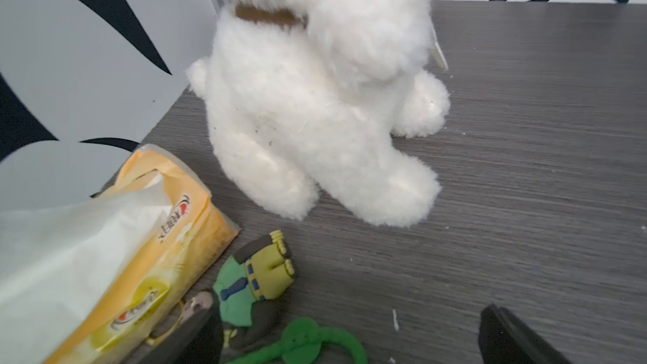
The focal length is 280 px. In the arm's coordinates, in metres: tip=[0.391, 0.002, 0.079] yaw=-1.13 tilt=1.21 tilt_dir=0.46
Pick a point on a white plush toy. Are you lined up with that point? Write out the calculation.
White plush toy: at (319, 75)
Going straight down, the gripper lands at: (352, 361)
Error right in the image ~ -0.008 m
Error up in the image ~ 0.088 m
Image right, in the arm's axes = (cos(yaw), sin(yaw)) = (cos(-1.13), sin(-1.13)) = (0.427, -0.904)
Image up, in the arm's axes = (-sin(yaw), cos(yaw)) = (0.904, 0.427)
Move = error right * image right + error up * image up = -0.008 * (0.427, -0.904) + 0.088 * (0.904, 0.427) = (0.076, 0.045) m
New position = tip + move = (0.391, 0.002) + (0.076, 0.045) = (0.467, 0.047) m
Distance to move = sqrt(0.076**2 + 0.045**2) = 0.088 m
Lined up (within 0.02 m)? 0.088 >= 0.02, so no
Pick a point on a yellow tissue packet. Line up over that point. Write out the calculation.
Yellow tissue packet: at (87, 271)
Going straight down, the gripper lands at: (352, 361)
Error right in the image ~ -0.134 m
Error up in the image ~ 0.033 m
Image right, in the arm's axes = (cos(yaw), sin(yaw)) = (cos(-1.13), sin(-1.13)) = (0.427, -0.904)
Image up, in the arm's axes = (-sin(yaw), cos(yaw)) = (0.904, 0.427)
Move = error right * image right + error up * image up = -0.134 * (0.427, -0.904) + 0.033 * (0.904, 0.427) = (-0.027, 0.135) m
New position = tip + move = (0.391, 0.002) + (-0.027, 0.135) = (0.364, 0.137) m
Distance to move = sqrt((-0.027)**2 + 0.135**2) = 0.138 m
Lined up to begin with (within 0.02 m)? 0.138 >= 0.02, so no
